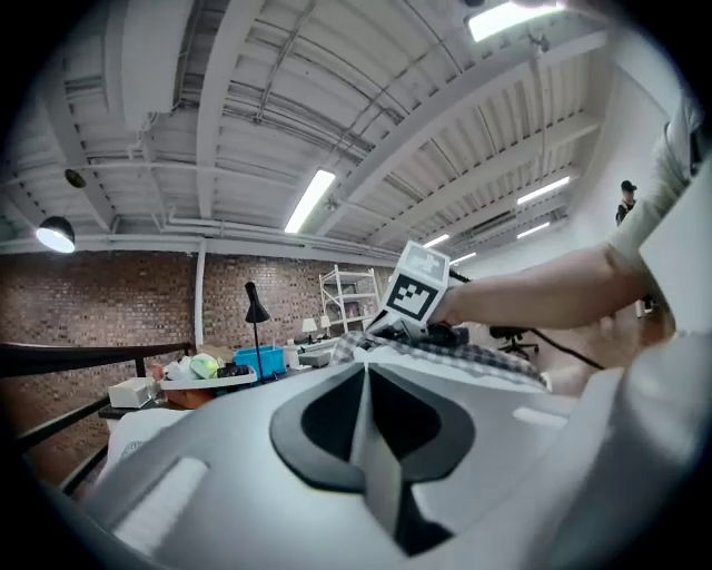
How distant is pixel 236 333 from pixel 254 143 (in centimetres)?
256.2

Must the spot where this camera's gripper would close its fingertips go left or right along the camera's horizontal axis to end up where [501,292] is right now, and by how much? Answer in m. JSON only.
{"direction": "right", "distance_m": 0.165}

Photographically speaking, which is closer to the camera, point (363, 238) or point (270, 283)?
point (270, 283)

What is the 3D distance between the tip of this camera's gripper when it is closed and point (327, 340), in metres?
2.604

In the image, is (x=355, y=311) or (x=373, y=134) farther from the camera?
(x=355, y=311)

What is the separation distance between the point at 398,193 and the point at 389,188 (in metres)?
0.231

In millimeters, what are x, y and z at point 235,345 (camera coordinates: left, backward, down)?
(1881, -2086, 987)

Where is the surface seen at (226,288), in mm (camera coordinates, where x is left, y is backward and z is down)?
(2121, -2242, 142)

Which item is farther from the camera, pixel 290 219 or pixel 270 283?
pixel 270 283

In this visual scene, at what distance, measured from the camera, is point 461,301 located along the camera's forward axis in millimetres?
207

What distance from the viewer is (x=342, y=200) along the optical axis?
2226 mm

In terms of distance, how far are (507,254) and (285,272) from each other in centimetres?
599.7

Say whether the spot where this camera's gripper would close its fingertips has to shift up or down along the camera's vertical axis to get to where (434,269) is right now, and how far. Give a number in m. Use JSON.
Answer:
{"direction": "up", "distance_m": 0.066}

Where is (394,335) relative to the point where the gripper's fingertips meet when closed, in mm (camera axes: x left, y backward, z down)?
(-48, -162, 40)

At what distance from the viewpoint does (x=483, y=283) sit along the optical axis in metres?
0.193

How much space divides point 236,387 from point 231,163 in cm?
235.9

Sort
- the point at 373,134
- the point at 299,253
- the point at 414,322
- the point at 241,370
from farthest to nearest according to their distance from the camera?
the point at 299,253
the point at 373,134
the point at 241,370
the point at 414,322

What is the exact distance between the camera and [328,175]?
148.9 centimetres

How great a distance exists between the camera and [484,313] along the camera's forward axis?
0.627 feet

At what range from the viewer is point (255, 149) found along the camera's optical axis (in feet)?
4.778

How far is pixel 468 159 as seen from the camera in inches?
80.79

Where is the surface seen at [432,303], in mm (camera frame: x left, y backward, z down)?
(-85, -192, 28)

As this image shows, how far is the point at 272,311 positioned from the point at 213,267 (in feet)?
3.965

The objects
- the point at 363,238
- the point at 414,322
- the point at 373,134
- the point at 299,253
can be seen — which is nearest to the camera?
the point at 414,322

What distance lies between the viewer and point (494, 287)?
0.179m

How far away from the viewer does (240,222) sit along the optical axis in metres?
2.544

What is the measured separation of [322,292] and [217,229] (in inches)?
82.09
